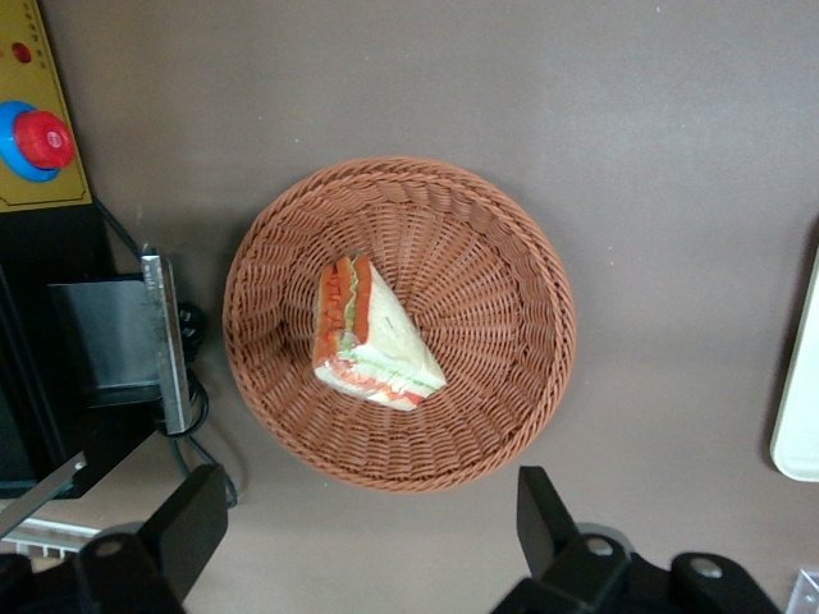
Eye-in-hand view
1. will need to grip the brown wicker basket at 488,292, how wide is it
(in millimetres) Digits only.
289
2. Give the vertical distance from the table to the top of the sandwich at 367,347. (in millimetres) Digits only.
132
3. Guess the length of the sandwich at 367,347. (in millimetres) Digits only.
133
